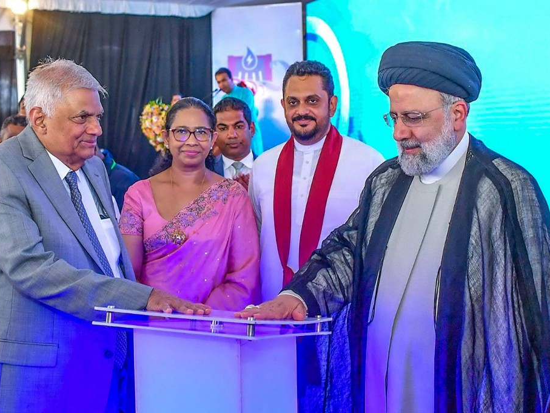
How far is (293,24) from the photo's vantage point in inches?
302

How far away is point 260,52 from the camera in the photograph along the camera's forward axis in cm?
786

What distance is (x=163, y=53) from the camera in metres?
8.62

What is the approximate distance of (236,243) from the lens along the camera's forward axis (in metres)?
3.17

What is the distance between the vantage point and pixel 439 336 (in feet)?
7.36

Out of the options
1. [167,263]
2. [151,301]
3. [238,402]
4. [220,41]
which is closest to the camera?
[238,402]

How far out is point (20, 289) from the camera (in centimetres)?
228

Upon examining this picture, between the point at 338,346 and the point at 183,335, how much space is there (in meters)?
1.33

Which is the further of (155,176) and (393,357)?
(155,176)

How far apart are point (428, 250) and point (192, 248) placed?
1.12 metres

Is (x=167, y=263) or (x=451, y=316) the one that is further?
(x=167, y=263)

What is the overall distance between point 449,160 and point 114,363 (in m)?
1.45

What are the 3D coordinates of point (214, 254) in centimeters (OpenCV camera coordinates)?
(-27, 22, 311)

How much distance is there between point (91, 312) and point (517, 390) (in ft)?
4.56

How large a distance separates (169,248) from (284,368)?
1395mm

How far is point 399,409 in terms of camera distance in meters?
2.47

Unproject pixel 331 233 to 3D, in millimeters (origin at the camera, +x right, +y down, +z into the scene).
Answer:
(224, 107, 2747)

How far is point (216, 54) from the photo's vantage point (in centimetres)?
832

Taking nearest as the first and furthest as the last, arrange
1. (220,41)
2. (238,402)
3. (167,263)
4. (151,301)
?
(238,402) < (151,301) < (167,263) < (220,41)

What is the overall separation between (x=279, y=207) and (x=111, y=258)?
111 centimetres

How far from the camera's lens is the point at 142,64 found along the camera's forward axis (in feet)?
28.2

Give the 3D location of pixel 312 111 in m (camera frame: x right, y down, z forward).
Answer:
(0.19, -0.49, 3.55)

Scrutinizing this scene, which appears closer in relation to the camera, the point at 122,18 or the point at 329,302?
the point at 329,302
